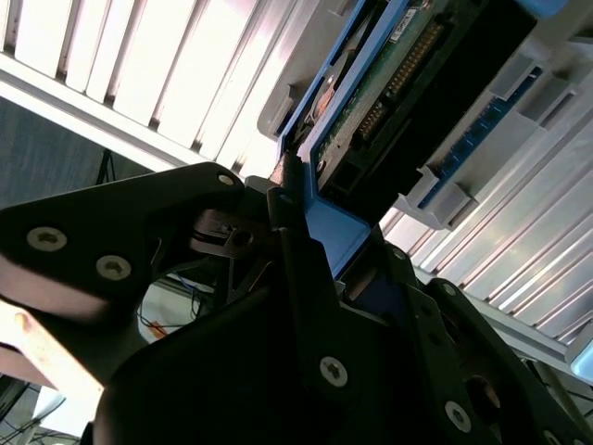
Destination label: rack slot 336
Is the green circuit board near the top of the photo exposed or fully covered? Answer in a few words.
Exposed to view

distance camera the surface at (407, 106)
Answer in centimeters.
around 10.9 cm

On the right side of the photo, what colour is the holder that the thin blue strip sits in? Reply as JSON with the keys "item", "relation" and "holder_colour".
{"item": "thin blue strip", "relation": "in", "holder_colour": "grey"}

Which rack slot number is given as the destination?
The destination is rack slot 336.

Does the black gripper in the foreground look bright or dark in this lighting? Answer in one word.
Dark

